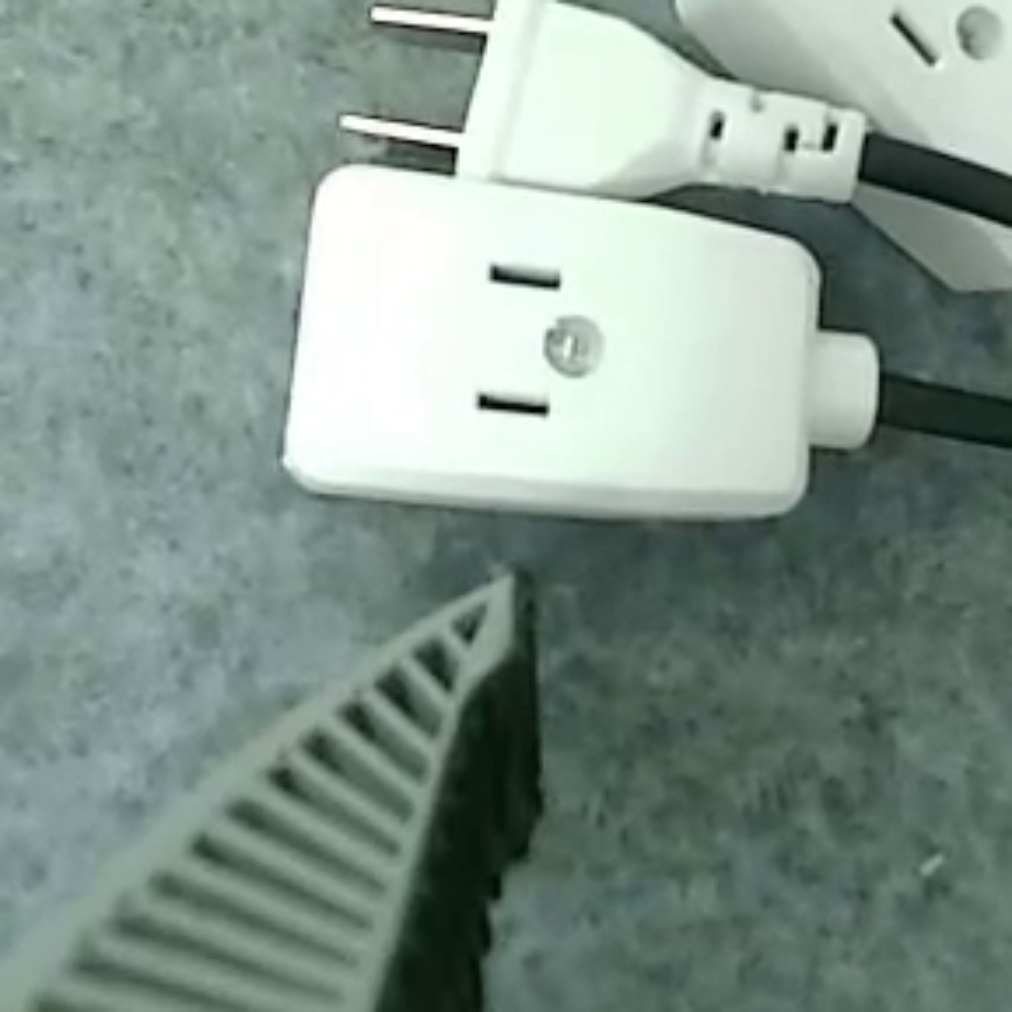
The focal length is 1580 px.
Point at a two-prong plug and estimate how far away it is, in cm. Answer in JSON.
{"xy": [590, 106], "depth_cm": 15.7}
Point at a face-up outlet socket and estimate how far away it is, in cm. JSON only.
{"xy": [555, 351], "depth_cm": 15.1}
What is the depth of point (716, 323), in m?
0.153
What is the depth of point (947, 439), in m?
0.171
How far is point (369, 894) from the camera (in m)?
0.089
